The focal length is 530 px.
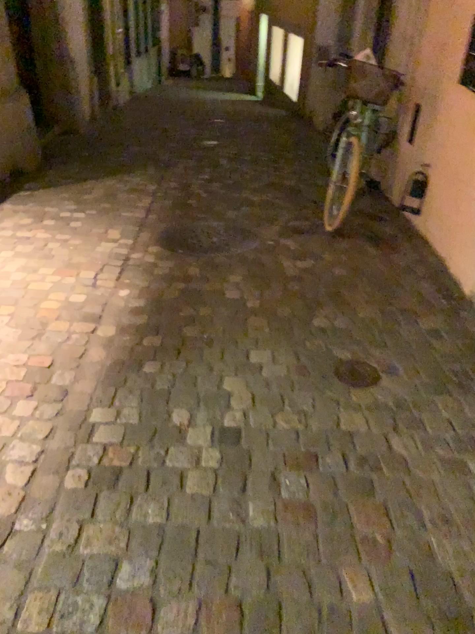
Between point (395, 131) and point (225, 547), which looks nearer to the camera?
point (225, 547)

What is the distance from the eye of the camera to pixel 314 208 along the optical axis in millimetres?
4250

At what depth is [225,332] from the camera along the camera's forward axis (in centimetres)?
244

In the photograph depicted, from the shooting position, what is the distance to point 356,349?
2.33 meters

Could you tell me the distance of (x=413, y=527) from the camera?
4.92 feet

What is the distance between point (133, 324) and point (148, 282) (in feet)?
1.56

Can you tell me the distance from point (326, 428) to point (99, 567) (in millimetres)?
879

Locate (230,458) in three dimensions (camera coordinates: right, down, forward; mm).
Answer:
(-21, 482, 1715)

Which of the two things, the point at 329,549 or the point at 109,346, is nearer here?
the point at 329,549

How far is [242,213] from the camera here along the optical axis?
4098mm

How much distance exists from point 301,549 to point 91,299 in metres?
1.70

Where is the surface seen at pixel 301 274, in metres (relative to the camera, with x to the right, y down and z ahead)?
(0.38, -0.20, 3.04)

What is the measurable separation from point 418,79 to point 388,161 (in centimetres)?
64

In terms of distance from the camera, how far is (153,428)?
1.83m

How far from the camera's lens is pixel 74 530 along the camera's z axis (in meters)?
1.44

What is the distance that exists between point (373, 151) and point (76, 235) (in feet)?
8.07

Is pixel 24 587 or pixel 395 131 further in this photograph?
pixel 395 131

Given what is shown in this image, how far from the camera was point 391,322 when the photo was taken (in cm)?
256

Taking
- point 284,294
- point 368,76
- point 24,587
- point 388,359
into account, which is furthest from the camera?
point 368,76

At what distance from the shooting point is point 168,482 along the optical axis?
1.61 m

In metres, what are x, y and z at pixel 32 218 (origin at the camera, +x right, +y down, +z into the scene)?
(-1.44, -0.65, 3.70)

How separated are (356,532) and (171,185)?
379cm

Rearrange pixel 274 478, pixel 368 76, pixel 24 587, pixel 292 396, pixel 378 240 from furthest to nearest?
1. pixel 378 240
2. pixel 368 76
3. pixel 292 396
4. pixel 274 478
5. pixel 24 587
